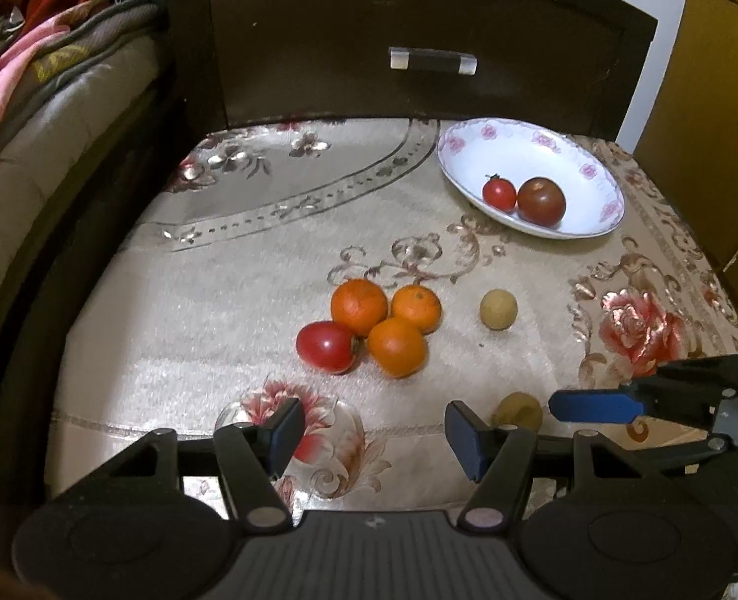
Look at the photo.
Is the point at <135, 99> more than 60 cm from where the picture was taken?
(a) No
(b) Yes
a
Depth of the point at <445, 140> from the viewer?
(a) 31.6 cm
(b) 15.6 cm
(c) 22.2 cm
(d) 45.0 cm
a
Distance from camera: which is greater, the point at <679, 308> or the point at <544, 122>?
(a) the point at <544, 122>
(b) the point at <679, 308>
a
From the camera's point of view, which is nearer: the point at <419, 38> or the point at <85, 441>?
(a) the point at <85, 441>
(b) the point at <419, 38>
a
How far away does the point at <406, 292> sit from the point where this was shot?
(a) 10.3 cm
(b) 4.8 cm
(c) 47.6 cm
(d) 22.2 cm
d
